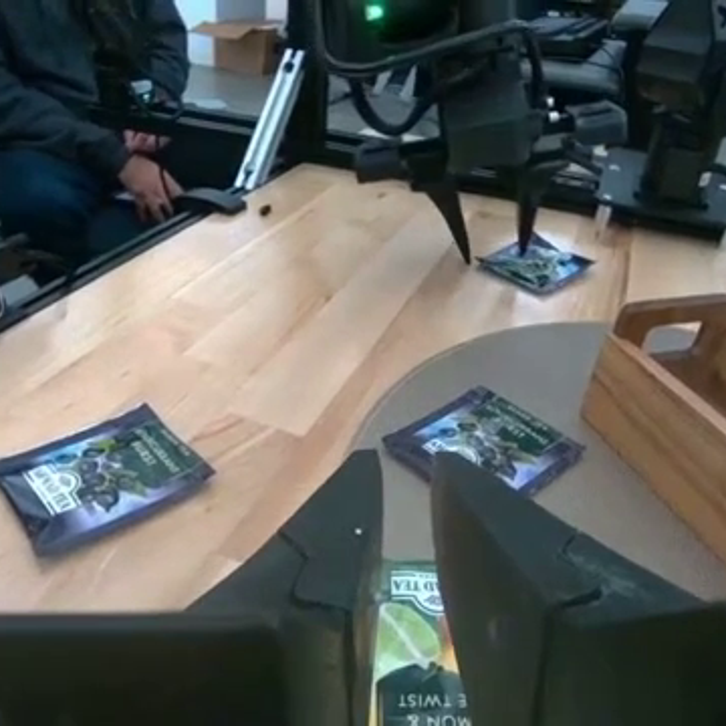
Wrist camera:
Does dragging the dark tea packet @ column 89, row 482 rightward take it away from the middle of the image?
=> No.
To set a cup down right next to the dark tea packet @ column 89, row 482, which side of the image should it go on, left or right?
=> Left.
